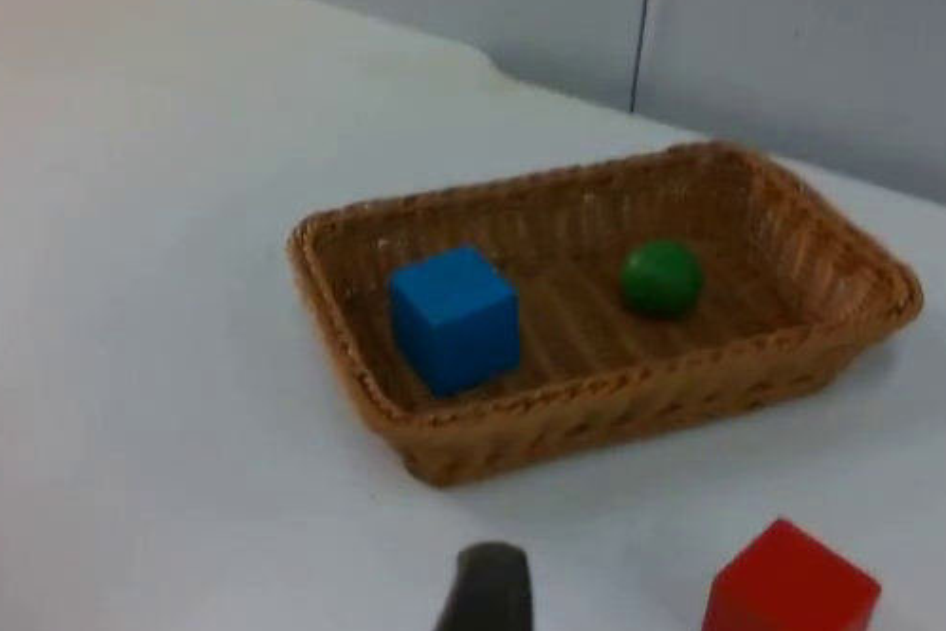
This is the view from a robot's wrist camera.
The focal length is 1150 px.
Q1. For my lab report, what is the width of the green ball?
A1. 0.04 metres

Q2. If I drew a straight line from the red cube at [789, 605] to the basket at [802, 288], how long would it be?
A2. 0.24 metres

